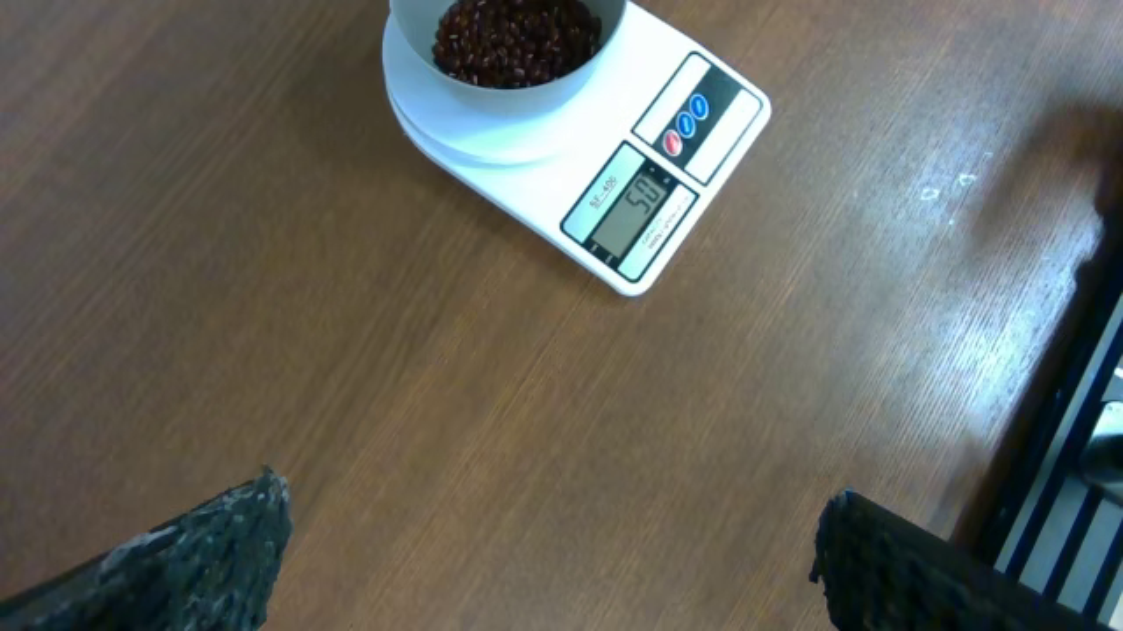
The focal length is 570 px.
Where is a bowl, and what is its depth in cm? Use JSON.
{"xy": [529, 97], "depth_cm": 28.5}
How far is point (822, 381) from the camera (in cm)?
32.9
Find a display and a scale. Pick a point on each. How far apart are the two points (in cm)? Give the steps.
Display: at (637, 204), depth ≈ 33.1 cm
Scale: at (606, 169), depth ≈ 33.1 cm
Difference in the image plane ≈ 2.7 cm
Depth difference = 33.1 - 33.1 = 0.0 cm
Straight-line distance = sqrt(difference in the image plane^2 + depth difference^2) = sqrt(2.7^2 + 0.0^2) = 2.7 cm
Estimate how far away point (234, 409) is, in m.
0.33
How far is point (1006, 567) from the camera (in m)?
0.29
